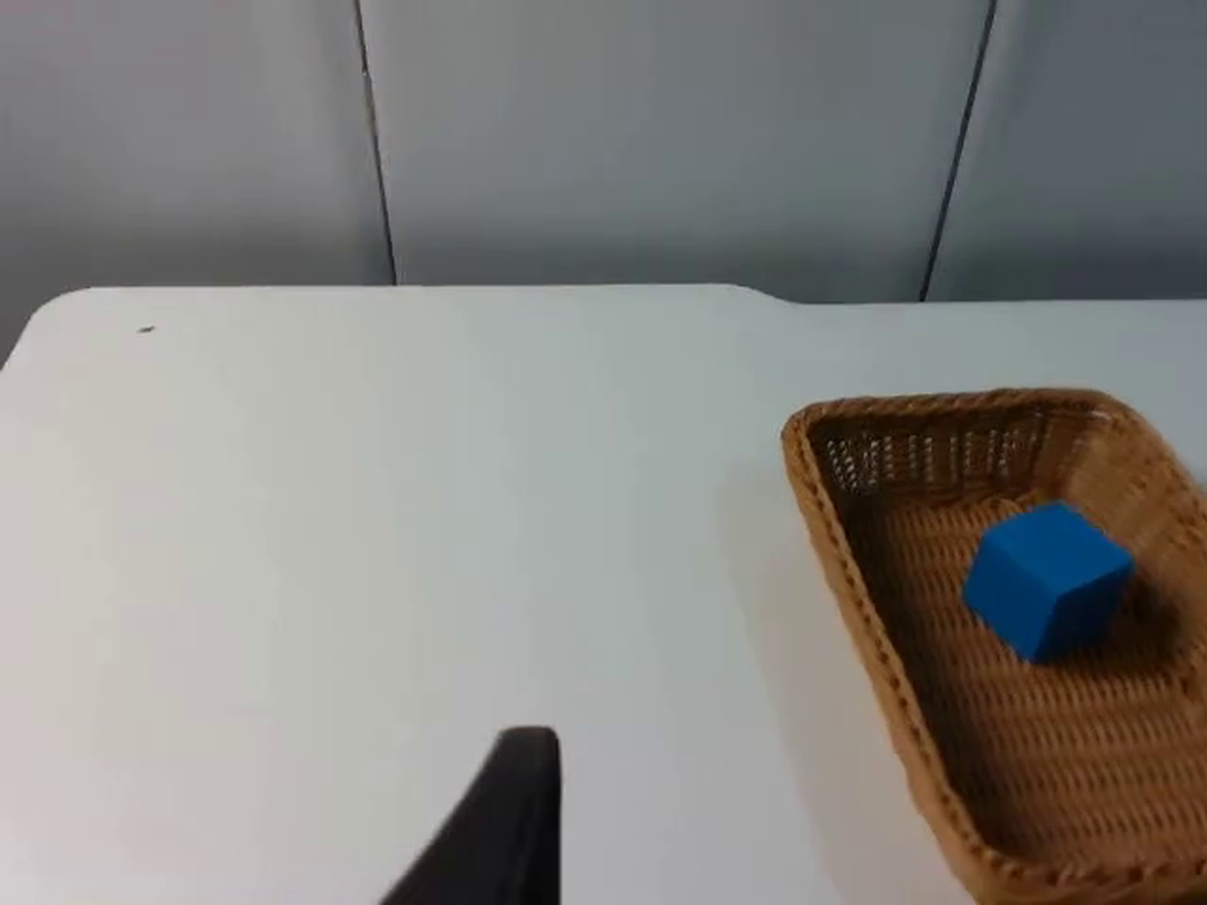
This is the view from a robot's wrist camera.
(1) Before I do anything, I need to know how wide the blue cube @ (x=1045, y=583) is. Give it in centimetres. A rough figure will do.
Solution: 8 centimetres
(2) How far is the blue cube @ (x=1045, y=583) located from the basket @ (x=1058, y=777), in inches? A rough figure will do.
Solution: 3 inches
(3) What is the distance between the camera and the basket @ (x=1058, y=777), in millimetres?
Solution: 513 millimetres
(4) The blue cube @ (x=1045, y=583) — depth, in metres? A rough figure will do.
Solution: 0.53 metres
